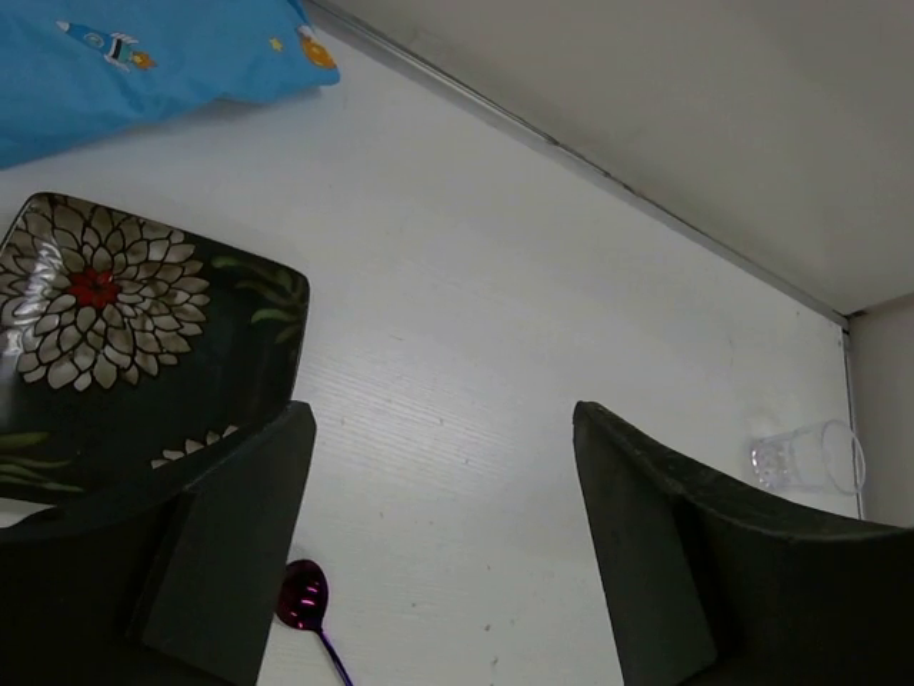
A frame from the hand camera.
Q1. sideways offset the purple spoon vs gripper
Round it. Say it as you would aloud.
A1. Ten centimetres to the left.

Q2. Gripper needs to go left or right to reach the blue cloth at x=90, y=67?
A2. Left.

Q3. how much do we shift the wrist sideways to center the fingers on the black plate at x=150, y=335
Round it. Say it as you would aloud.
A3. Twenty-one centimetres to the left.

